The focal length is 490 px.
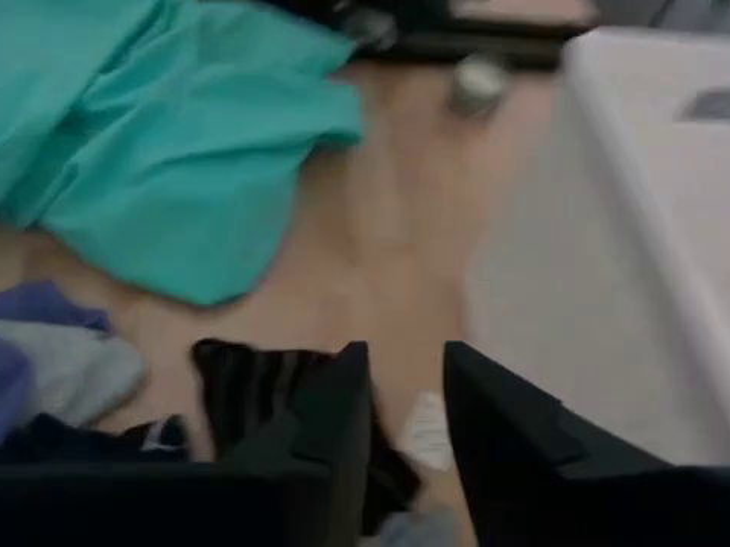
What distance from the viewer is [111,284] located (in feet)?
1.206

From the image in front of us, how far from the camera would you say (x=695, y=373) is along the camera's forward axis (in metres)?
0.190

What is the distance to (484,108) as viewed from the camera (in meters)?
0.534

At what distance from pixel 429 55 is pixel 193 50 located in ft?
0.933

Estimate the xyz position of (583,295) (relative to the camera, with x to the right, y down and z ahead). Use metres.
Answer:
(0.114, 0.012, 0.258)

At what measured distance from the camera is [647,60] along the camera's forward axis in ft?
0.861

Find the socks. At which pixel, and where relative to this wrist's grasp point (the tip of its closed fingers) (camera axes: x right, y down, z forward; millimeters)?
(257,386), offset (-84, 60, 232)

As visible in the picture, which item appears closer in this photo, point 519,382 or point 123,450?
point 519,382

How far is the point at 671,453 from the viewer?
20.4 centimetres

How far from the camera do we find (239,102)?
0.388 m

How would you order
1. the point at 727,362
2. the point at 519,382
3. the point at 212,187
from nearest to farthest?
the point at 519,382, the point at 727,362, the point at 212,187

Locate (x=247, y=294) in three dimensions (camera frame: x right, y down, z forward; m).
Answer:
(-0.092, 0.016, 0.386)

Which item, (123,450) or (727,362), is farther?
(123,450)

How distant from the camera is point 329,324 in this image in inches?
15.27

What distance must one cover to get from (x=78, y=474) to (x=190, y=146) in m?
0.354

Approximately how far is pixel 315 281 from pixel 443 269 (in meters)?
0.114

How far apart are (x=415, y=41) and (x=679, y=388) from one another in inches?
18.78

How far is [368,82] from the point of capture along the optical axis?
536mm
